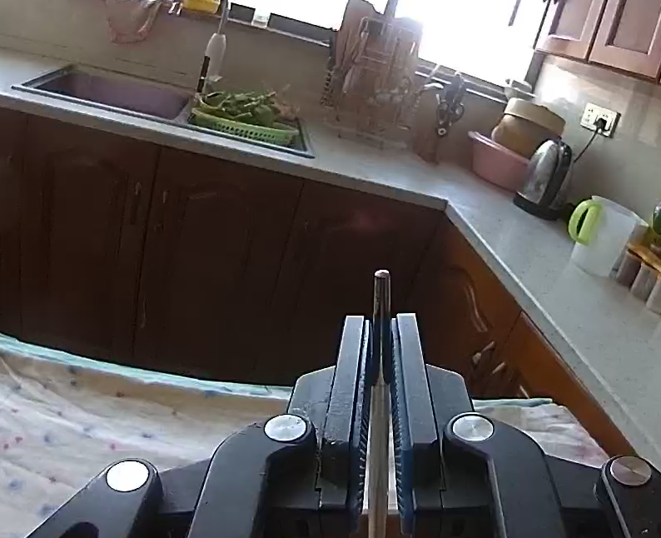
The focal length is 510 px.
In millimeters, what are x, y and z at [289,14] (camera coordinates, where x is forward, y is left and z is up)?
(1634, 157, 877)

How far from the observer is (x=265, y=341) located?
1401 millimetres

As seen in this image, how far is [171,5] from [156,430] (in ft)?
4.570

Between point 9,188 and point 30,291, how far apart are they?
29.0 cm

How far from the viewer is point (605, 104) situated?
4.712 feet

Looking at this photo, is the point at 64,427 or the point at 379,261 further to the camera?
the point at 379,261

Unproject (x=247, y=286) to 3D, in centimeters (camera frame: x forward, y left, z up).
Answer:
(131.4, 21.3, -4.8)

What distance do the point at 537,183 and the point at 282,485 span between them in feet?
4.714

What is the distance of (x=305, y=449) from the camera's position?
0.080m

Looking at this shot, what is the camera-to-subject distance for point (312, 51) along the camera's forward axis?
1.542 metres

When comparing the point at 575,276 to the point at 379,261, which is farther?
the point at 379,261

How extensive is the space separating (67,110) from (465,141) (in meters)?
1.248

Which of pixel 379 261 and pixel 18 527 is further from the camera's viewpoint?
pixel 379 261

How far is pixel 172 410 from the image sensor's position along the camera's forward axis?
479 millimetres

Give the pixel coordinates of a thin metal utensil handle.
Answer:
[379, 452]

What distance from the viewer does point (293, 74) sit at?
5.120 ft

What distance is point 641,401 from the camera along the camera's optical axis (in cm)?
61.5

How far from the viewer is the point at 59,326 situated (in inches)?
51.02
